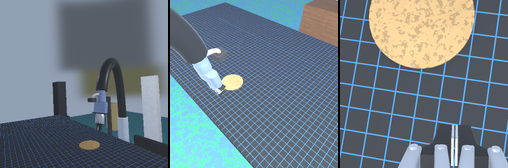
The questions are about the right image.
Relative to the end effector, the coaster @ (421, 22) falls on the left.
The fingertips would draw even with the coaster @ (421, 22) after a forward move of 0.058m.
